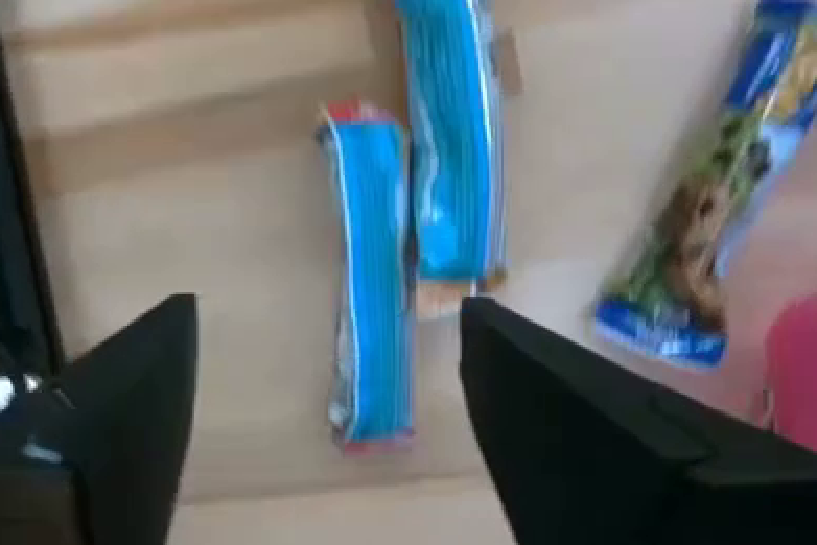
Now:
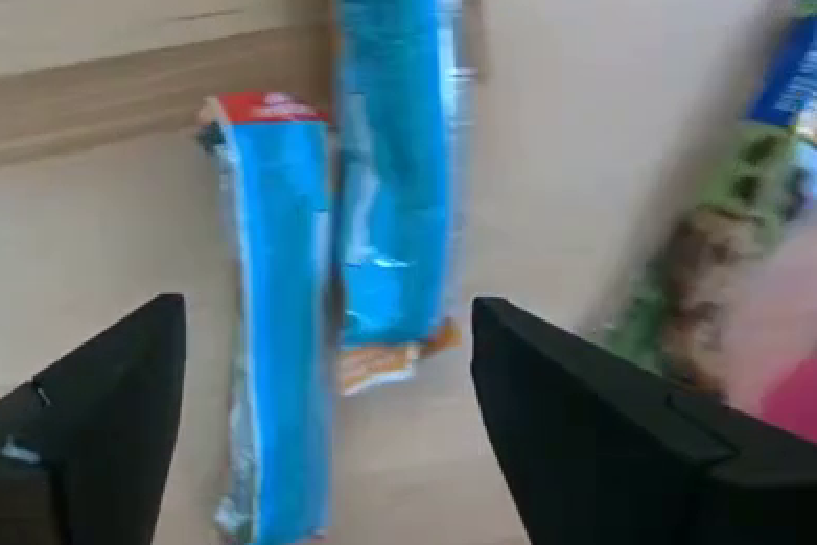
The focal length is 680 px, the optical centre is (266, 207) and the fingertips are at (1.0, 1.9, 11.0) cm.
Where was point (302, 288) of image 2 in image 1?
[387, 237]
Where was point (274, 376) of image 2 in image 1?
[369, 307]
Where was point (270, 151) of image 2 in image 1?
[362, 142]
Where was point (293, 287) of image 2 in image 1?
[381, 236]
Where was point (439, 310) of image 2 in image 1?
[491, 255]
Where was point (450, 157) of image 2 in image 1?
[489, 142]
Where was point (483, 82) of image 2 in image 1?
[518, 91]
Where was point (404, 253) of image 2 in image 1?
[459, 212]
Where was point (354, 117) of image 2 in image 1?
[422, 120]
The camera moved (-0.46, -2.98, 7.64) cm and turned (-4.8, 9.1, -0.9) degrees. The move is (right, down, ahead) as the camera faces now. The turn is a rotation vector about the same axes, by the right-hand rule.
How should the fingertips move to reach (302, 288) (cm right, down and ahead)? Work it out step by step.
Match in image 1: (387, 237)
Lens distortion: small
With the camera's turn undone = (387, 237) rotated by (4.8, -9.1, 0.9) degrees = (278, 181)
Shift in y = 181 - 288 = -107 px
Pixels from centre = 181 - 207 = -26 px
Depth = (focal length · move down - pixels from centre · move ahead) / shift = (680 · (-2.98) - (-26) · 7.64) / (-107) = (-2026.4 - (-198.64)) / (-107) = -1827.76 / (-107) = 17.1 cm
Right of the camera = (x - centre x) · depth / focal length = (302 - 266) · 17.1 / 680 = 0.9 cm
Down from the camera = (y - centre y) · depth / focal length = (288 - 207) · 17.1 / 680 = 2.0 cm
From the fingertips = (right, down, depth) - fingertips = (0.9, 2.0, 17.1) - (1.0, 1.9, 11.0) = (-0.1, 0.1, 6.1) cm
Would the fingertips close on that exact spot? no
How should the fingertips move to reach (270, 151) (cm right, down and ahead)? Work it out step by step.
Match in image 1: (362, 142)
Lens distortion: small
With the camera's turn undone = (362, 142) rotated by (4.8, -9.1, 0.9) degrees = (255, 85)
Shift in y = 85 - 151 = -66 px
Pixels from centre = 85 - 207 = -122 px
Depth = (focal length · move down - pixels from centre · move ahead) / shift = (680 · (-2.98) - (-122) · 7.64) / (-66) = (-2026.4 - (-932.08)) / (-66) = -1094.32 / (-66) = 16.6 cm
Right of the camera = (x - centre x) · depth / focal length = (270 - 266) · 16.6 / 680 = 0.1 cm
Down from the camera = (y - centre y) · depth / focal length = (151 - 207) · 16.6 / 680 = -1.4 cm
From the fingertips = (right, down, depth) - fingertips = (0.1, -1.4, 16.6) - (1.0, 1.9, 11.0) = (-0.9, -3.3, 5.6) cm
Would the fingertips close on that exact spot? no
